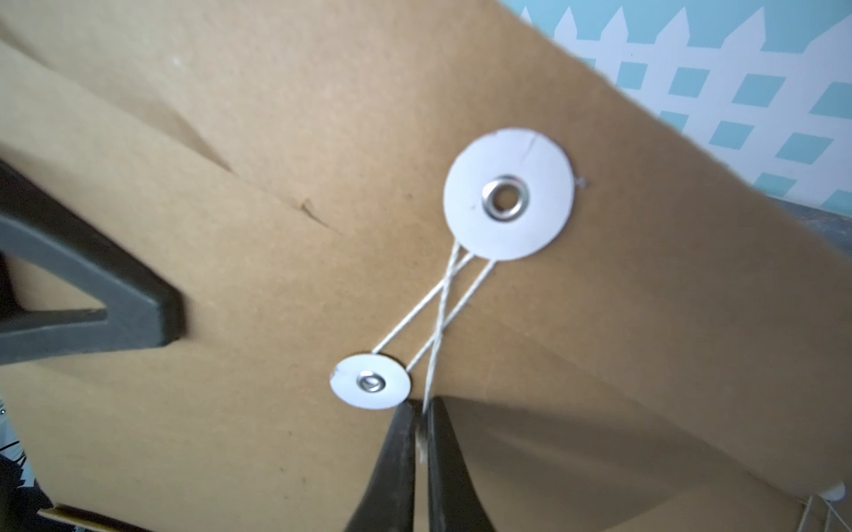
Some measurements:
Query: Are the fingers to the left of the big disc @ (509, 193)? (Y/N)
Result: Y
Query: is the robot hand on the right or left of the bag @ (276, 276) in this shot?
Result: right
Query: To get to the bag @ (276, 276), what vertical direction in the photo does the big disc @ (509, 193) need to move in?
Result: down
